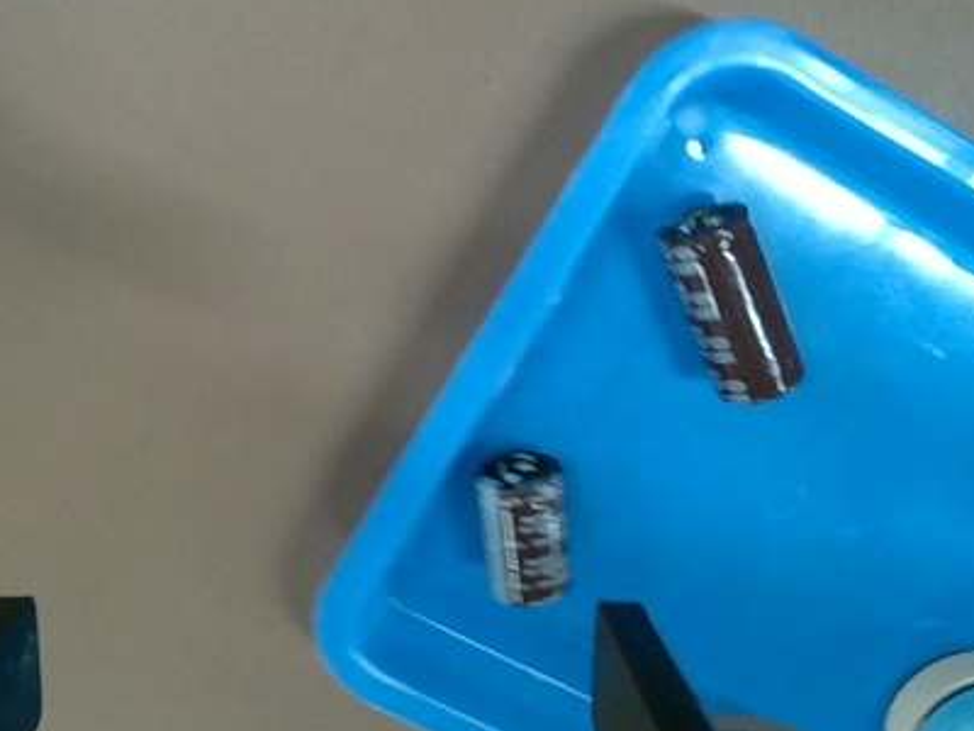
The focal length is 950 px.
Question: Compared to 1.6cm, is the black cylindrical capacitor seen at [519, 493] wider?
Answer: yep

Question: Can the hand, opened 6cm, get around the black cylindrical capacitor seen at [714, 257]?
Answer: yep

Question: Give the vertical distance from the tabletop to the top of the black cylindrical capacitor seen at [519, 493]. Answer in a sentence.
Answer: Measured up from the tabletop, the highest point of the black cylindrical capacitor seen at [519, 493] is at 3cm.

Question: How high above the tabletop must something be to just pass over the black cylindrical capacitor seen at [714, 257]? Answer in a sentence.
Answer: Measured up from the tabletop, the highest point of the black cylindrical capacitor seen at [714, 257] is at 3cm.

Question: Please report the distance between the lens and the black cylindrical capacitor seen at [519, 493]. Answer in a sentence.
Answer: In camera coordinates, the black cylindrical capacitor seen at [519, 493] has a depth of 31cm.

